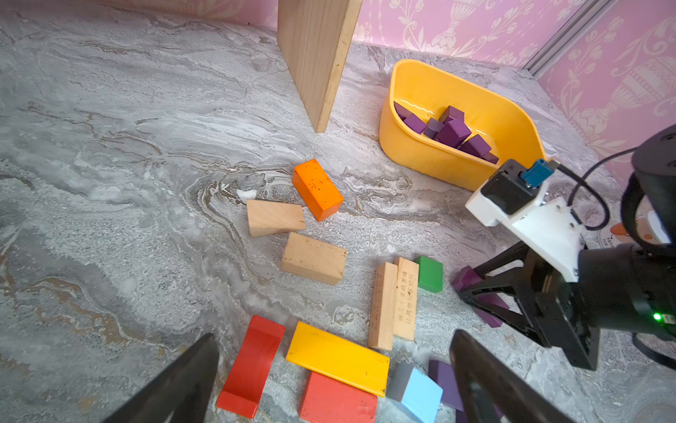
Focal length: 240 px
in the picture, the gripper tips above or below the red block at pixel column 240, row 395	Above.
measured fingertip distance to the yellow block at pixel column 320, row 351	12.8 centimetres.
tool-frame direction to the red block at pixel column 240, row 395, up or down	Down.
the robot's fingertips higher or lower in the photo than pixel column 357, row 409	Higher.
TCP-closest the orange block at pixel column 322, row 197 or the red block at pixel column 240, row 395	The red block.
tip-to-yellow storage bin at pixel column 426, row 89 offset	Right by 15.1 centimetres, then up by 7.5 centimetres, then forward by 37.3 centimetres.
